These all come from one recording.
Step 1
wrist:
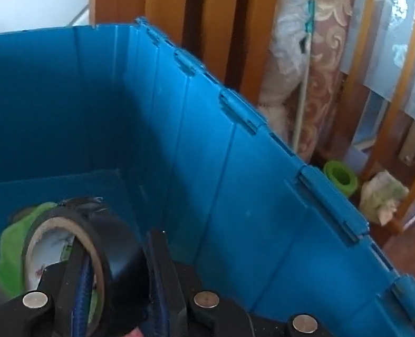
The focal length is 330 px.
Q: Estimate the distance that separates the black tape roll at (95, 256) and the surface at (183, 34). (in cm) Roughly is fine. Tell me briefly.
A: Somewhere around 72 cm.
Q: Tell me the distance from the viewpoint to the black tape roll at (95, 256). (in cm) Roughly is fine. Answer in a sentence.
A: It's roughly 9 cm from the lens.
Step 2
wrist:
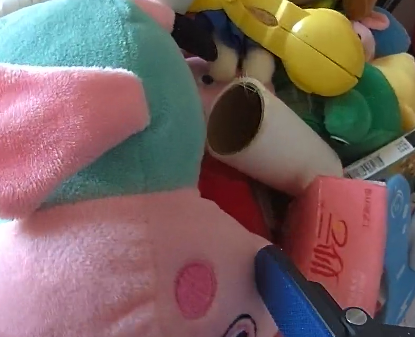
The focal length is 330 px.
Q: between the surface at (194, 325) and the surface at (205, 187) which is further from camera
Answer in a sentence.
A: The surface at (205, 187) is deeper.
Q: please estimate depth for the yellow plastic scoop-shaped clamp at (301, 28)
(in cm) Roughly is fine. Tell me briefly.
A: Around 17 cm.
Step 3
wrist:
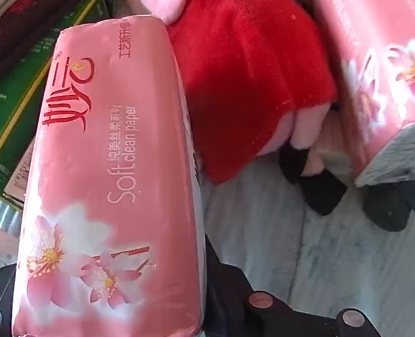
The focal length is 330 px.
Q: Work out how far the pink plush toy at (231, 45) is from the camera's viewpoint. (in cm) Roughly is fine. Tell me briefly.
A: 14 cm or so.
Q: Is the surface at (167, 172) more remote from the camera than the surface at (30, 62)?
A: no
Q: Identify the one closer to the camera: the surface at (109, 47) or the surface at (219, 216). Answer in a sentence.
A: That would be the surface at (109, 47).
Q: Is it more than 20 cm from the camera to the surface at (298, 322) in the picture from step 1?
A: no
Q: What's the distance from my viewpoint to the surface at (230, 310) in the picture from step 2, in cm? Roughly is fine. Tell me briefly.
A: Somewhere near 10 cm.
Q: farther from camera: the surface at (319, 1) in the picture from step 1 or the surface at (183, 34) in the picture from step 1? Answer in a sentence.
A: The surface at (319, 1) in the picture from step 1 lies farther out.
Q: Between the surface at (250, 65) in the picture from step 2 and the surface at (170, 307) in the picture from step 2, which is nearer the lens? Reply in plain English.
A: Looks like the surface at (170, 307) in the picture from step 2.
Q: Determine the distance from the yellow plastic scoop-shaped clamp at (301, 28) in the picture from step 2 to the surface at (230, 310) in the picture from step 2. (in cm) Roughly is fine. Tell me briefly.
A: 15 cm
